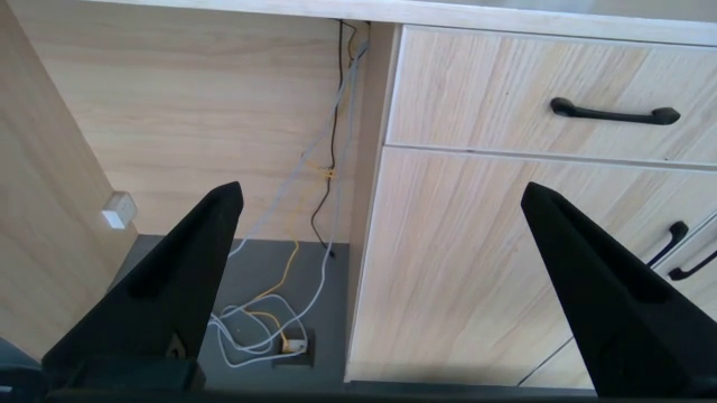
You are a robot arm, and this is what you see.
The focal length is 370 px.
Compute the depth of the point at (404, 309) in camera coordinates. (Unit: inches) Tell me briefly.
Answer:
It's 27.5 in away.
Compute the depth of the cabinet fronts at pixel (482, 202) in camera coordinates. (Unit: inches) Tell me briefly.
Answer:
It's 18.9 in away.
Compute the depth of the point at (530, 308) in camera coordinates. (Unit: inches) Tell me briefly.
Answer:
It's 27.0 in away.
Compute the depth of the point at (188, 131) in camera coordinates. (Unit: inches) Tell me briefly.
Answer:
It's 41.1 in away.
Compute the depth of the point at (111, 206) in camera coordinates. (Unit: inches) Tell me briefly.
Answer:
It's 45.9 in away.
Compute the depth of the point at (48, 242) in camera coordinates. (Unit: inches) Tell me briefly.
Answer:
It's 38.7 in away.
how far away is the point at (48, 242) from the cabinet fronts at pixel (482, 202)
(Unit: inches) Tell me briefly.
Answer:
42.2 in
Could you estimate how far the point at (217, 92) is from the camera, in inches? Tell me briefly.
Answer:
The point at (217, 92) sits about 37.5 in away.
